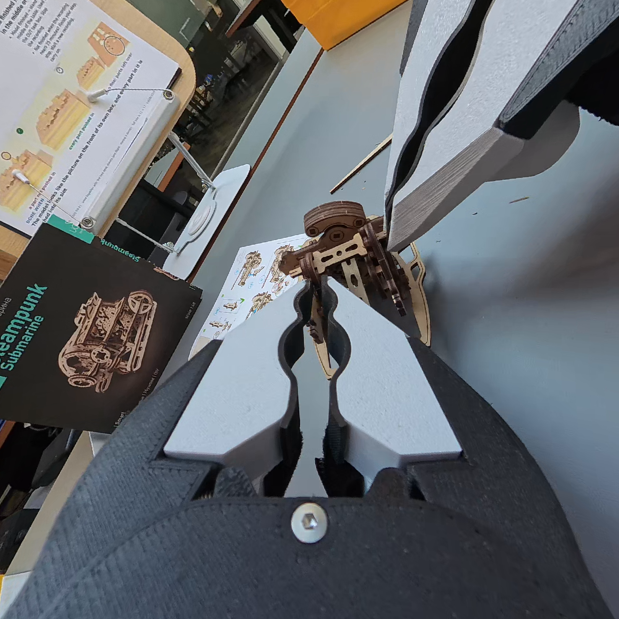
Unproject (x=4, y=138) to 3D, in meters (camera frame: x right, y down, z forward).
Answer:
(-0.349, -0.196, 0.364)

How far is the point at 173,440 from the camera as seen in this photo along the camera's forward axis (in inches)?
2.68

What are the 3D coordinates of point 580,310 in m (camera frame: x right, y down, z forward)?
(0.113, 0.000, 0.124)

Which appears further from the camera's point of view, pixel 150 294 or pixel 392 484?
pixel 150 294

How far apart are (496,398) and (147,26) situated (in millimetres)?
559

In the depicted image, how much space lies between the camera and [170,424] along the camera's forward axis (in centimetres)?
7.2

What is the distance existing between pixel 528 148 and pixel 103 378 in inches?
16.35

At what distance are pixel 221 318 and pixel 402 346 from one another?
0.28 meters

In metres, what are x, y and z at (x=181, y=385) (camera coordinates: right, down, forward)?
(-0.033, 0.020, 0.081)

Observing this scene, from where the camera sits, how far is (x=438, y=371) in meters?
0.08

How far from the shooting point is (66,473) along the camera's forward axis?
1.291 ft

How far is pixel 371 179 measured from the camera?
262mm

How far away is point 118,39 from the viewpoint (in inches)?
15.30

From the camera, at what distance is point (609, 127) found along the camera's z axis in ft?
0.48

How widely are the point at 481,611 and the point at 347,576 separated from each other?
0.059 feet

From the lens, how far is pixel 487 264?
0.16 meters

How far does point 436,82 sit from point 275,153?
0.39 metres

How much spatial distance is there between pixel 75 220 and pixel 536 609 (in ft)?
1.60

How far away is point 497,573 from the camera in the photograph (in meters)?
0.04
